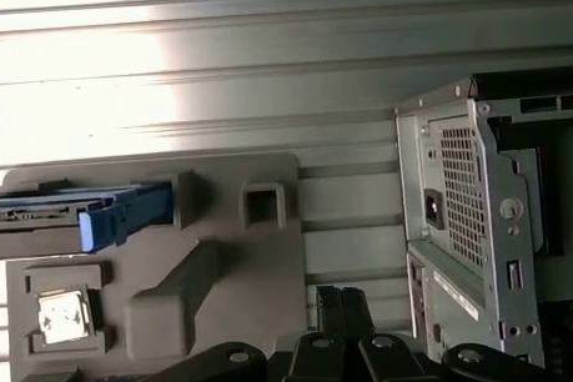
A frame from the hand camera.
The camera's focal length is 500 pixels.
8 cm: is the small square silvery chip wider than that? No
